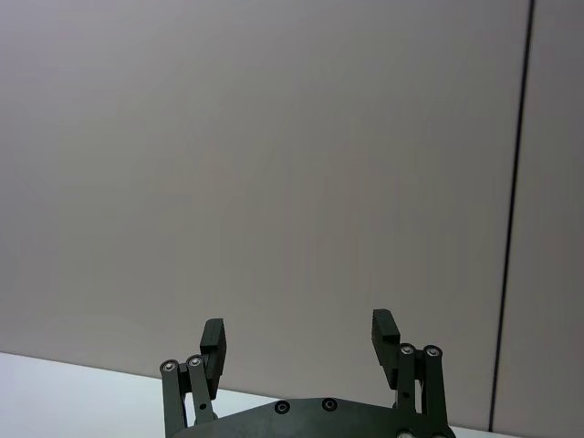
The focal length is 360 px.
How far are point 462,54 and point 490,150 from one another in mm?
90

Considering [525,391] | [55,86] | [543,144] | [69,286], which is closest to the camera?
[543,144]

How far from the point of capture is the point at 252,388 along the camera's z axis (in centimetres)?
51.2

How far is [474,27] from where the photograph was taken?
305 millimetres

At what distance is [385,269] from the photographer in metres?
0.397

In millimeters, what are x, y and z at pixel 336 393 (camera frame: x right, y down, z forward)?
(60, 229, 468)

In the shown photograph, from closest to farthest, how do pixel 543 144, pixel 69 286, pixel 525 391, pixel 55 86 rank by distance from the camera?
pixel 543 144 < pixel 525 391 < pixel 55 86 < pixel 69 286

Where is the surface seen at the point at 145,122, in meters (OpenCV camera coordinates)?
(-0.177, -0.118, 0.438)

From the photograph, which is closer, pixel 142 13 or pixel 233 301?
pixel 142 13

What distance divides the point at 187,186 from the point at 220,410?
0.305 metres

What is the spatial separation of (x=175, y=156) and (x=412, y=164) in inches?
10.87

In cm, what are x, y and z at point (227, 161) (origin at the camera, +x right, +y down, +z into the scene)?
(-7.3, -6.8, 42.0)

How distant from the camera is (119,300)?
21.43 inches

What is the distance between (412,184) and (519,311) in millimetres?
170

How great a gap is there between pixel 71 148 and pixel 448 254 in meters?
0.490

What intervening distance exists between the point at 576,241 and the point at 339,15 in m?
0.304

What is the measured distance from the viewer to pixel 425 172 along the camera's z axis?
35.4 centimetres

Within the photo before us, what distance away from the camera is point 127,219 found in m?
0.493

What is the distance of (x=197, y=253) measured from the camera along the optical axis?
474 millimetres

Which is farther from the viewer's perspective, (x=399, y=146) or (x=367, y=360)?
(x=367, y=360)

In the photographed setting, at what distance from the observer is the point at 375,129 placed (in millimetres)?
357

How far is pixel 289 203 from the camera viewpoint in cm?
41.1

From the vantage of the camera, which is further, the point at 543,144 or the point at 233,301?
the point at 233,301
